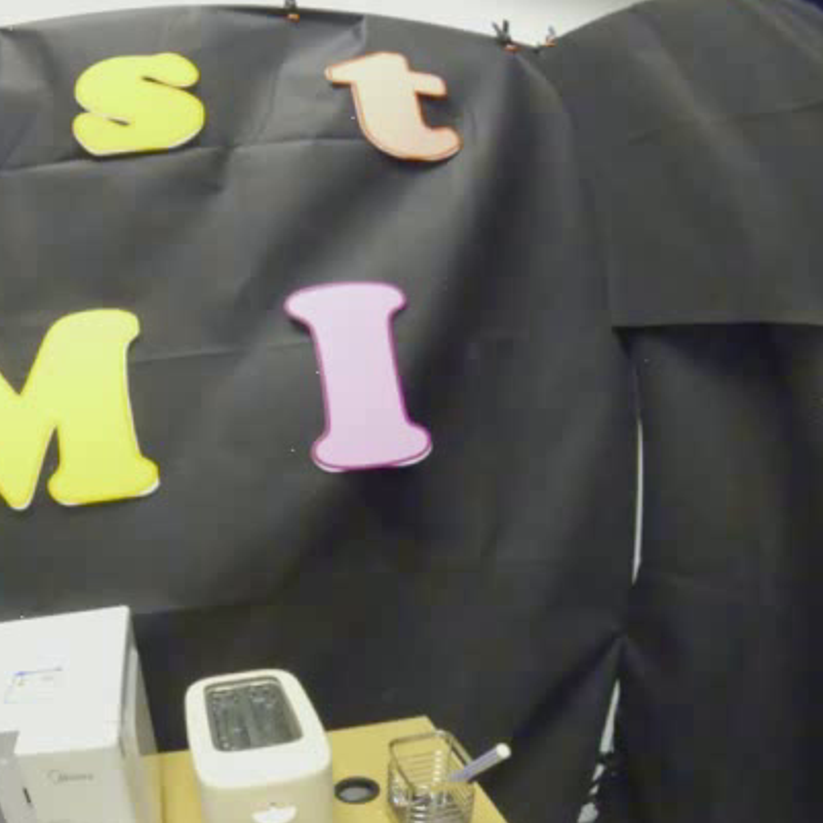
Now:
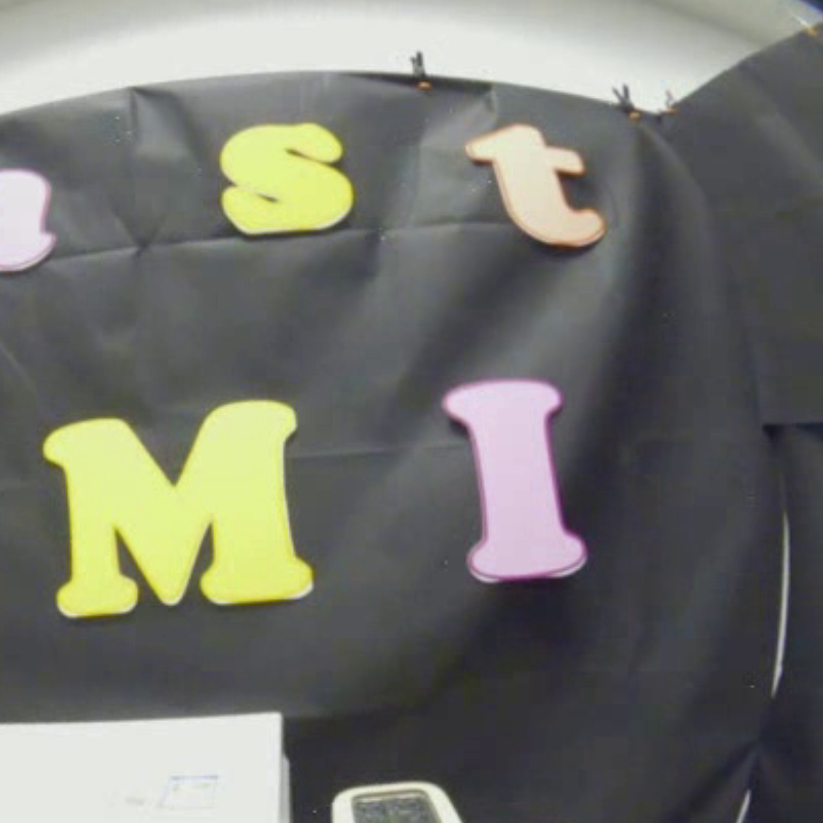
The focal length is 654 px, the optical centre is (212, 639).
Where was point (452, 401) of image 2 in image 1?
[294, 302]
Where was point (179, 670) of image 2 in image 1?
[30, 574]
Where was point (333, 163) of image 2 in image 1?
[188, 87]
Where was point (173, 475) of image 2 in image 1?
[18, 384]
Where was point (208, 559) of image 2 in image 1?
[54, 462]
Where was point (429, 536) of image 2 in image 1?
[274, 431]
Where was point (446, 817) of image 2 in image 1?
[297, 702]
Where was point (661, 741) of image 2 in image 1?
[521, 632]
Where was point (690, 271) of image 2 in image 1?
[551, 185]
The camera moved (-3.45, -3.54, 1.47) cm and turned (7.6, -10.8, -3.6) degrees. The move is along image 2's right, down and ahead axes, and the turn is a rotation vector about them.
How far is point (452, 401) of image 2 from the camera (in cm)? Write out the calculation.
Same point in image 1: (294, 302)
Lens distortion: too large to triangulate
Depth by eye ≈ 78.7 cm
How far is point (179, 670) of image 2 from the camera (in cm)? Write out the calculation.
Same point in image 1: (30, 574)
Lens distortion: too large to triangulate
Depth by eye ≈ 92.3 cm
